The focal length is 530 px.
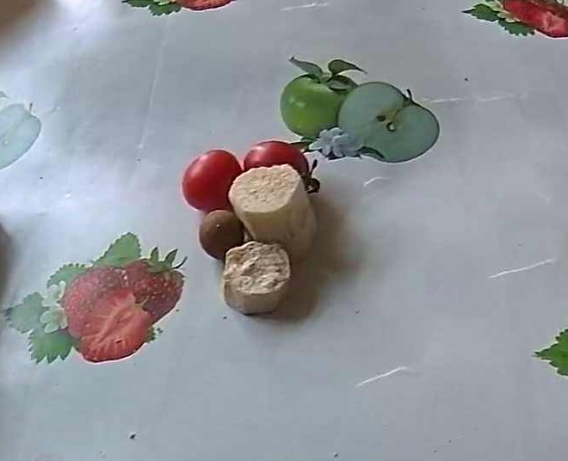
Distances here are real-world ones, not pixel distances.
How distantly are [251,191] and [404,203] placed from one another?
7.8 cm

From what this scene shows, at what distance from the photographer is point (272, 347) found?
0.215 meters

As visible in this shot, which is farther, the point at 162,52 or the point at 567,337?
the point at 162,52

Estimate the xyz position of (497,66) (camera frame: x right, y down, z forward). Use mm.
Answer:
(143, -111, 318)

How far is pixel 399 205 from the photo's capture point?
0.260 m

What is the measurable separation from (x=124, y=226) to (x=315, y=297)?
0.111 m

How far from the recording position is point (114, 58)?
35.1 cm

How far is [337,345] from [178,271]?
8.5 cm

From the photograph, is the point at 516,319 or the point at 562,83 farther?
the point at 562,83

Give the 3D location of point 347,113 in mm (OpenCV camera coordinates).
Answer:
(38, -68, 301)

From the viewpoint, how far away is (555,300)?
0.696ft

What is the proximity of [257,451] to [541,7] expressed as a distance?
0.382 metres

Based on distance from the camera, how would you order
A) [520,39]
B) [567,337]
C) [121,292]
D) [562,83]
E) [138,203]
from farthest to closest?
[520,39], [562,83], [138,203], [121,292], [567,337]

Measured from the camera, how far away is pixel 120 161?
30.4 cm

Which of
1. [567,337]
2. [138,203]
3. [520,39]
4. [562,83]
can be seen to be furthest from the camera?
[520,39]

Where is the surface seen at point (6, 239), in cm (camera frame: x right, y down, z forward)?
(-15.9, 0.1, 27.8)

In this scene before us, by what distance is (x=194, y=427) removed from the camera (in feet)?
0.635

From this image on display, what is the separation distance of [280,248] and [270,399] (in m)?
0.067

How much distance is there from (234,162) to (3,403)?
161 millimetres

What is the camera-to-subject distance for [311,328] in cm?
21.9

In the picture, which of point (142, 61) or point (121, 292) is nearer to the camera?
point (121, 292)

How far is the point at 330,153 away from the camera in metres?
0.286

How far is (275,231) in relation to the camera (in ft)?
0.758
